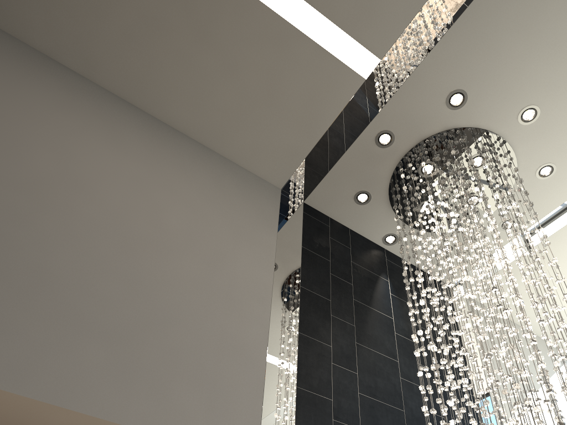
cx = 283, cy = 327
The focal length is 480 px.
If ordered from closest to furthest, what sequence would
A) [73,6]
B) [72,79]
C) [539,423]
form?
[539,423] < [73,6] < [72,79]

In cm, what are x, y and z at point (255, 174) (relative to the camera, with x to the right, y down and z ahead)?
(-30, -163, 511)

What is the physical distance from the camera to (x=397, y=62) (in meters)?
4.16

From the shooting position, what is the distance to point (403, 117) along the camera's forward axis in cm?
454

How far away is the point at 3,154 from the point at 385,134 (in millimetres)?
3326

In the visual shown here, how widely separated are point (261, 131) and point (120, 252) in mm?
2038

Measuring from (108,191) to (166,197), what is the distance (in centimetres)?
51

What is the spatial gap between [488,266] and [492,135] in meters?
1.89

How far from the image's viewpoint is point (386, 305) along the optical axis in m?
5.22

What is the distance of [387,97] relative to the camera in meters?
4.40

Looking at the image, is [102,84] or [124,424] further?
[102,84]

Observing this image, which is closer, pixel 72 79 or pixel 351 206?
pixel 72 79

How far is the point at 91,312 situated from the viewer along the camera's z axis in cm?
320

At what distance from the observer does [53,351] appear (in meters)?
2.92

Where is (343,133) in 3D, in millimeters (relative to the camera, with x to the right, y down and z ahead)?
(585, -1909, 4695)

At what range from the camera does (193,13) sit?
12.9 feet

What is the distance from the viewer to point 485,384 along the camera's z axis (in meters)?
5.53

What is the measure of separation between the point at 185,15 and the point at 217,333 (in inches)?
105

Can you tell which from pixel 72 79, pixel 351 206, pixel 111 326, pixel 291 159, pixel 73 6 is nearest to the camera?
pixel 111 326

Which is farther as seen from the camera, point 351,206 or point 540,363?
point 351,206

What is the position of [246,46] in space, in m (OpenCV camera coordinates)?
(-0.32, -2.42, 4.12)

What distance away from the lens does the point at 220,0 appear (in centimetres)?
385

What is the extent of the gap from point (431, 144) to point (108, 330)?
356 centimetres
